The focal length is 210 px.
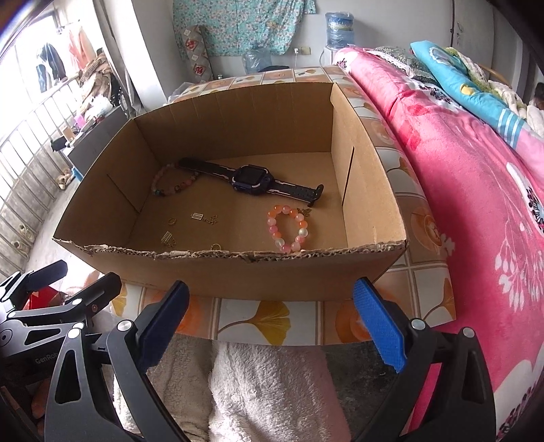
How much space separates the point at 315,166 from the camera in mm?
288

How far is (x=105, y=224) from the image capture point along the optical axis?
0.22 m

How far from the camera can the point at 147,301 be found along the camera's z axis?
0.20 m

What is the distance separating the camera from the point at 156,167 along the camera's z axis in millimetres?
335

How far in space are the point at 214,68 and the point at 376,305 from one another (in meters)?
2.41

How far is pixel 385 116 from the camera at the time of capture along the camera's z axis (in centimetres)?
38.6

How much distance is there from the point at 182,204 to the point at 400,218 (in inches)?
11.05

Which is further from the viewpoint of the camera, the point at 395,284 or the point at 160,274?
the point at 395,284

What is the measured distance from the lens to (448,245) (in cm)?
21.2

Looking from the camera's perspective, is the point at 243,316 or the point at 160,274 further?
the point at 243,316

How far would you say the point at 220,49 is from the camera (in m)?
1.51

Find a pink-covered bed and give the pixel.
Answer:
[476,204]

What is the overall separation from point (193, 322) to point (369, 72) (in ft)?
2.37

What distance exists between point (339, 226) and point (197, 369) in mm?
265

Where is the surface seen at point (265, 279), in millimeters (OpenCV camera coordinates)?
(-3, 34, 128)

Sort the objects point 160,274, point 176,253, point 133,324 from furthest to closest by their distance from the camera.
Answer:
point 160,274 > point 176,253 > point 133,324

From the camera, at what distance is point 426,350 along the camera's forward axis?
50 millimetres

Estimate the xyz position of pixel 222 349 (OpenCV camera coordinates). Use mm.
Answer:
(-57, 149, 215)
